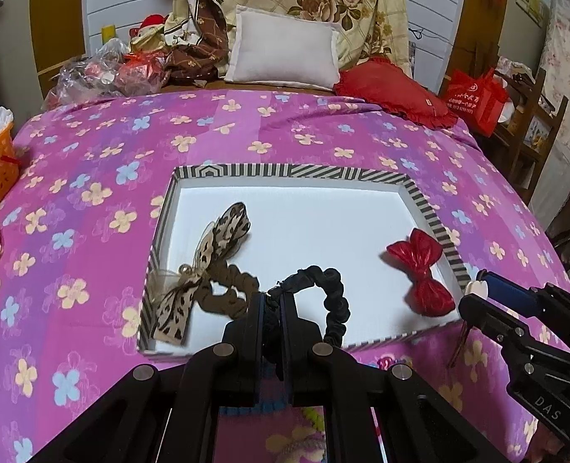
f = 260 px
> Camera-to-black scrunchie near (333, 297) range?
13.5 cm.
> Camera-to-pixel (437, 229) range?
29.6 cm.
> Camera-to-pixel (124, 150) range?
37.9 cm.
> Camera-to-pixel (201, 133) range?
43.4 cm.
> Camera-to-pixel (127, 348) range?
18.1 cm.
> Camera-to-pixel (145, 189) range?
31.8 cm.
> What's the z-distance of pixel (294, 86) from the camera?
79.3 cm.
